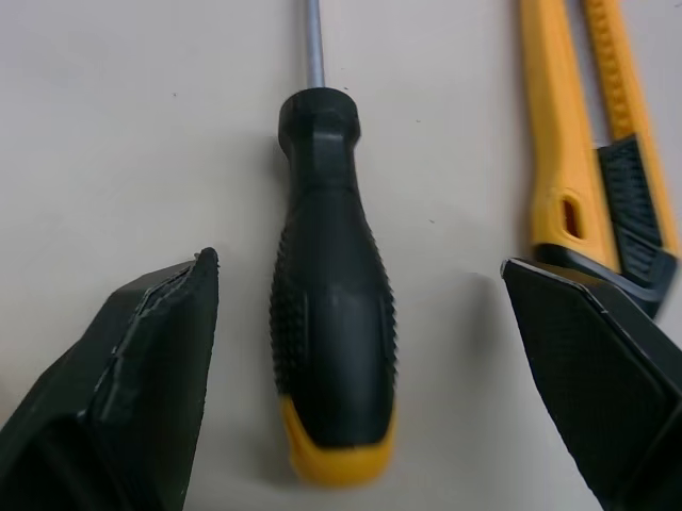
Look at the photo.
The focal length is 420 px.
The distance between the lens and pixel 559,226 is 107mm.
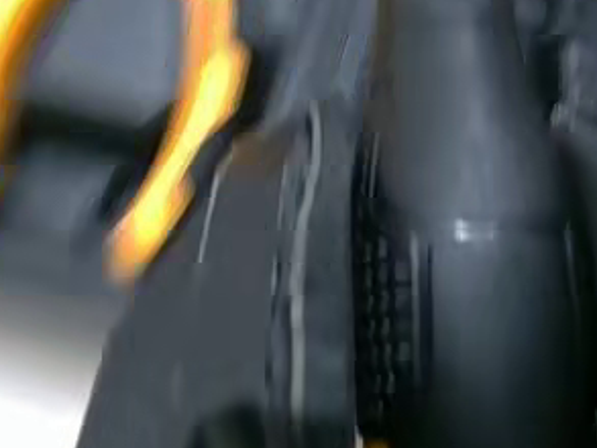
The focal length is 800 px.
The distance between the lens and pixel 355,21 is 149mm.
